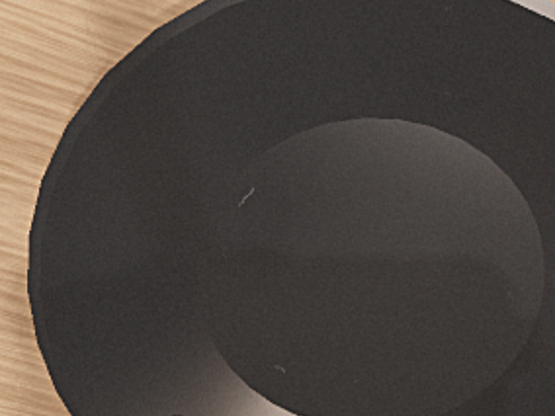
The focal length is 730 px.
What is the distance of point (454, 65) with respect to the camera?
0.169 m

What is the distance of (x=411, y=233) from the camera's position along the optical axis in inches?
7.65

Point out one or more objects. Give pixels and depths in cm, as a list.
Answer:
- plate [372, 260]: 19.8 cm

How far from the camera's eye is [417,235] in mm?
194

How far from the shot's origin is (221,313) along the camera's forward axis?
0.208m

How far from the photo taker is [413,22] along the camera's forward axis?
0.530 feet

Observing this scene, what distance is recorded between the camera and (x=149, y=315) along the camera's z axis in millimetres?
203

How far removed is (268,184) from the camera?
193mm

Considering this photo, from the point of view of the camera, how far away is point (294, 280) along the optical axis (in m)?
0.202
